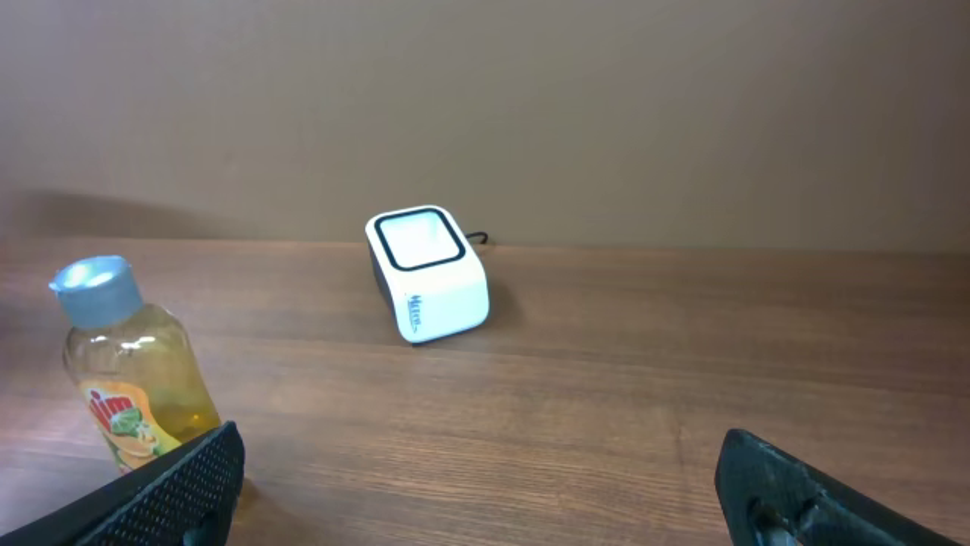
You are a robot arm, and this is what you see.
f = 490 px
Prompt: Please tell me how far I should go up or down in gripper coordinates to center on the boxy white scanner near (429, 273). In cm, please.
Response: It's 11.3cm down.

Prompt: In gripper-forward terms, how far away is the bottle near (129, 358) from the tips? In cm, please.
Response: 13.0cm in the pointing direction.

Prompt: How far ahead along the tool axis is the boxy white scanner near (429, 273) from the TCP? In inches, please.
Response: 12.9in.

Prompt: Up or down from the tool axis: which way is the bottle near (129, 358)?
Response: It's down.

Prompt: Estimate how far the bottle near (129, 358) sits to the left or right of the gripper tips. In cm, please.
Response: 17.5cm to the left, roughly.

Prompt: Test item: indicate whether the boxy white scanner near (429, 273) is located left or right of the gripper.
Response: Left, as far as I can tell.

